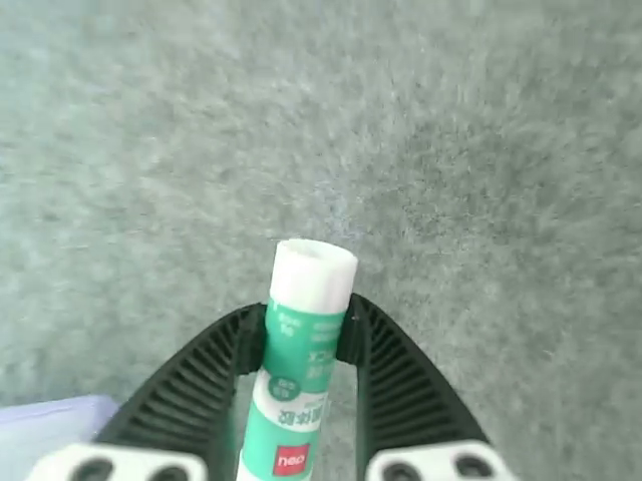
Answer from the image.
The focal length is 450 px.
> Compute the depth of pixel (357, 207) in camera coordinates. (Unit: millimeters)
180
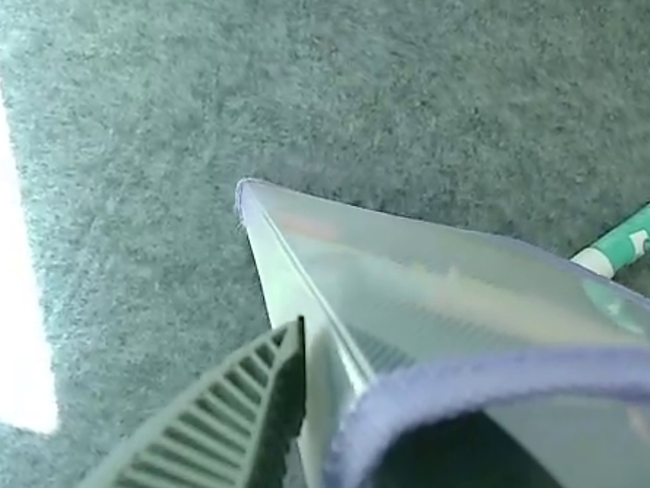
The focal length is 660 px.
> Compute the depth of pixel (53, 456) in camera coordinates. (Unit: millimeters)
268
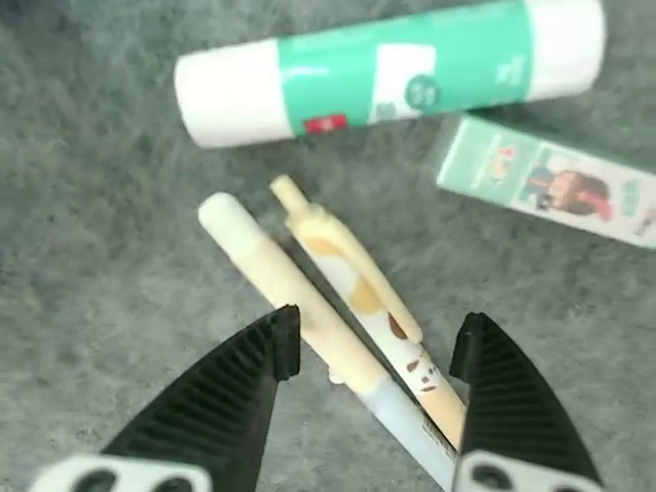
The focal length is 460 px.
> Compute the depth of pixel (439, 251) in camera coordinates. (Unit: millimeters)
128
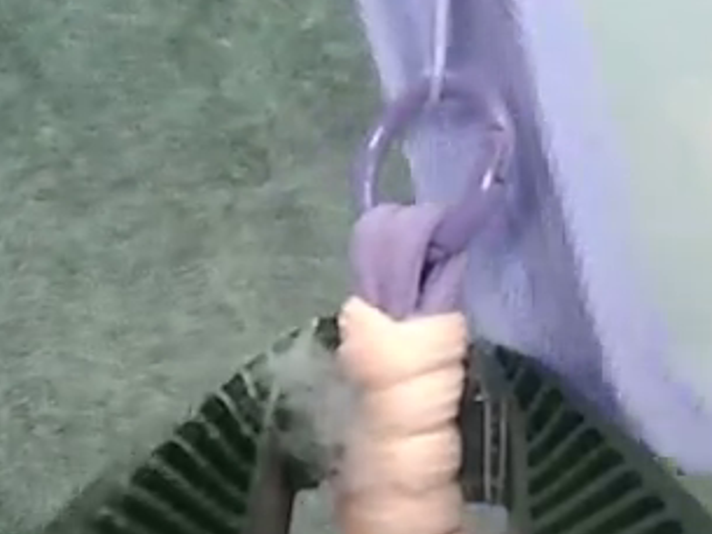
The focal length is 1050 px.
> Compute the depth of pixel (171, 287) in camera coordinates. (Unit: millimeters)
275
